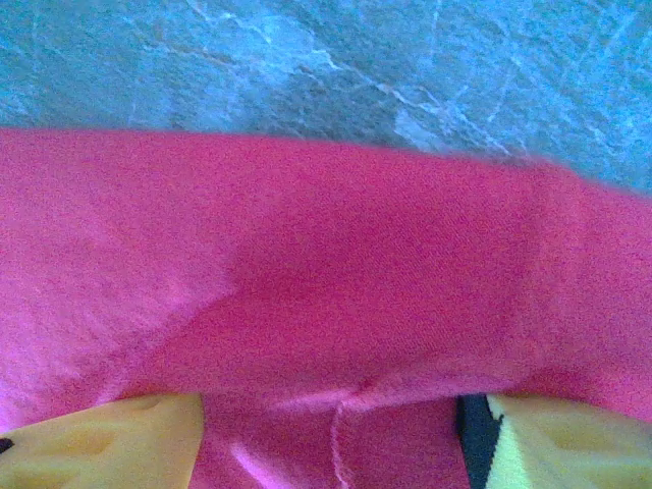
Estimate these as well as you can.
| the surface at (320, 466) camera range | 9 centimeters |
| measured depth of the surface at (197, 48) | 7 centimeters |
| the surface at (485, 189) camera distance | 8 centimeters |
